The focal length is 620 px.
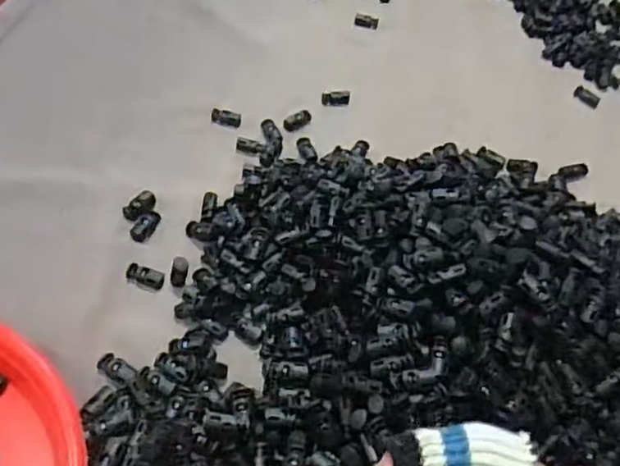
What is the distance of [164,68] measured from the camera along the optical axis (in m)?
0.635

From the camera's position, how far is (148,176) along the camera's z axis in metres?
0.525

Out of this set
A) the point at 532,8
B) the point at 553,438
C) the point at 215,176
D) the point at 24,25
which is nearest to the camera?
the point at 553,438

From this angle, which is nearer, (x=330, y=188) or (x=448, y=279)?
(x=448, y=279)

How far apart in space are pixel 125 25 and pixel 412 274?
45.8 cm

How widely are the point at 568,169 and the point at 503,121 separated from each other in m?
0.082

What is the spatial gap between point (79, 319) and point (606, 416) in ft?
1.193

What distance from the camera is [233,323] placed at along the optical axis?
1.445ft

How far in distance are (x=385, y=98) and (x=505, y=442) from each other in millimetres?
481

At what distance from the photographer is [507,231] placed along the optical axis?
0.442 metres

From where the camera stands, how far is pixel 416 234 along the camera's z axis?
1.450 ft

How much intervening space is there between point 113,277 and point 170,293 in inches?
1.75

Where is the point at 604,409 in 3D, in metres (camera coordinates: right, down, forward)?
(0.192, 0.116, 0.404)

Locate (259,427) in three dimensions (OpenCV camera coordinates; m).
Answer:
(-0.031, 0.121, 0.383)

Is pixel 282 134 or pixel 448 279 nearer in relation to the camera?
pixel 448 279

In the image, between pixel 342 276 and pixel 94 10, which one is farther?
pixel 94 10

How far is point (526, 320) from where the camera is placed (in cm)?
40.8

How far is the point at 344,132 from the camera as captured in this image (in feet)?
1.906

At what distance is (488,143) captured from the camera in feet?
1.942

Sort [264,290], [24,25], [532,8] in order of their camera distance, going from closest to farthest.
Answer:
[264,290] → [24,25] → [532,8]

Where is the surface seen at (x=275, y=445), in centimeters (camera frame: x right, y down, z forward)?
(-2.0, 12.7, 37.0)

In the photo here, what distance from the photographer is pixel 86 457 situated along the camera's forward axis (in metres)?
0.358

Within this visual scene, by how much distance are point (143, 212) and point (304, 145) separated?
159 mm
